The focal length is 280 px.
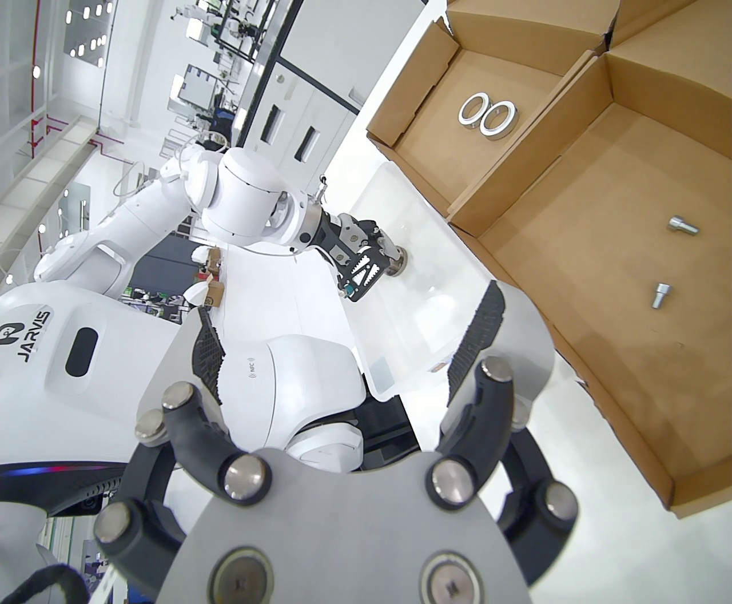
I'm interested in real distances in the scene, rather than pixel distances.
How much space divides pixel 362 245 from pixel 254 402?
0.30 m

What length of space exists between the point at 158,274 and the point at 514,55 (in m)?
4.87

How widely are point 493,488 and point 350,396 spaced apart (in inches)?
11.21

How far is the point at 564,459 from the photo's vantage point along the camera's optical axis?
0.25 metres

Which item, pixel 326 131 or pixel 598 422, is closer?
pixel 598 422

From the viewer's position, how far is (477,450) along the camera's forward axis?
0.202ft

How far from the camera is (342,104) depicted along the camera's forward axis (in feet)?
2.96

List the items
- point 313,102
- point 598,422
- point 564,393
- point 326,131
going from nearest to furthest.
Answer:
point 598,422 < point 564,393 < point 313,102 < point 326,131

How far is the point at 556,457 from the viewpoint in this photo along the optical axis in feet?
0.84

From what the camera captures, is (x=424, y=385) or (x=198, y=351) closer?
(x=198, y=351)

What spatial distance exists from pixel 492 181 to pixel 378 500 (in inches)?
13.50

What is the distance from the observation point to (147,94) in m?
5.36

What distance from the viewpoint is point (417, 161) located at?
501mm

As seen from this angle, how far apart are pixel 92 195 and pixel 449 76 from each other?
25.443ft

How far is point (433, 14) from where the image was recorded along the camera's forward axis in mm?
546

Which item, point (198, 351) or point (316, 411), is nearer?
point (198, 351)

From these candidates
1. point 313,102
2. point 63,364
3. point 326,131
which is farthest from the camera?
point 326,131

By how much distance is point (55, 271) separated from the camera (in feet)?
1.28

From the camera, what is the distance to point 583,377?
21.3 cm

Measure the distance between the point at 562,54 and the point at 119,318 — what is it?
667 mm

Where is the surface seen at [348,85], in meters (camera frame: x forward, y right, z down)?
(0.870, -0.013, -0.663)

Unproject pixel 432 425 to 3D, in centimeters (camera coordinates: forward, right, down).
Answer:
(37.4, 10.9, 18.8)

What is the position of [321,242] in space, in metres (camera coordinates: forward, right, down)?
(0.367, -0.043, -0.063)
